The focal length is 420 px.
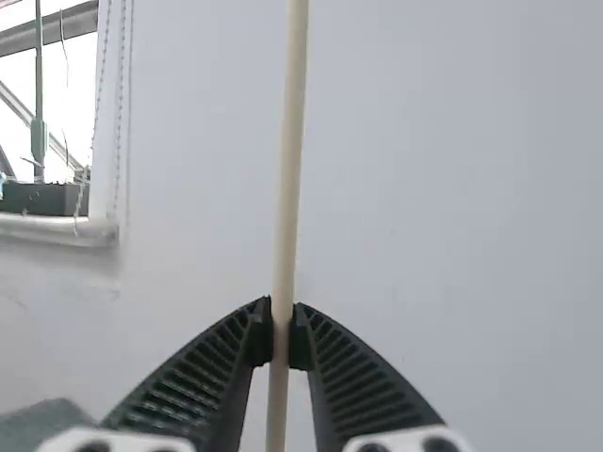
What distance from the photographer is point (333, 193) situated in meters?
0.39

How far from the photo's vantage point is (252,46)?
42.0cm

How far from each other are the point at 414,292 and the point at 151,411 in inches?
11.86

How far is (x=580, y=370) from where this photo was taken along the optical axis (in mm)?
305

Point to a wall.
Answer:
[452,188]

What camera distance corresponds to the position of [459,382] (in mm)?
346

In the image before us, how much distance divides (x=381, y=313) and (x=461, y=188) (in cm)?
12.6

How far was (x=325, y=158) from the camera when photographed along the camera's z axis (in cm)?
39.0

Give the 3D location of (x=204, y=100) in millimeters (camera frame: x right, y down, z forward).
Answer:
(-112, -134, 451)

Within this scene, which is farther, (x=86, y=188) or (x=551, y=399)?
(x=86, y=188)

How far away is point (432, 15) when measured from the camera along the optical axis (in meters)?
0.34

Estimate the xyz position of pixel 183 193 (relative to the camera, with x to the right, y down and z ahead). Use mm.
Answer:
(-141, -37, 470)

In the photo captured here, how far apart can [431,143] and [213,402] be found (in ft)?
0.99

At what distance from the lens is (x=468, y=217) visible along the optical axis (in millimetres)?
335

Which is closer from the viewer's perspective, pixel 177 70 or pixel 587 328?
pixel 587 328

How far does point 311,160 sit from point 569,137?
0.21m

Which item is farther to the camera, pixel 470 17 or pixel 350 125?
pixel 350 125

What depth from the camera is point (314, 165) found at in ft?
1.30
